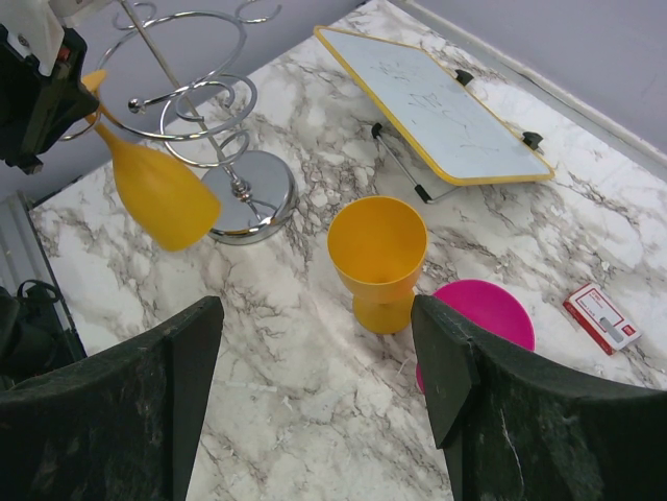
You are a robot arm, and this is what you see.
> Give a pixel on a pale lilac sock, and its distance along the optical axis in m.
I can't answer that: there isn't a pale lilac sock in the photo.
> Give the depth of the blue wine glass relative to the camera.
This photo doesn't show any blue wine glass.
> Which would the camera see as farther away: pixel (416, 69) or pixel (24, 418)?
pixel (416, 69)
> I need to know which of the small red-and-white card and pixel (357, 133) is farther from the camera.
pixel (357, 133)
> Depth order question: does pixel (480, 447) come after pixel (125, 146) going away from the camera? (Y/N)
N
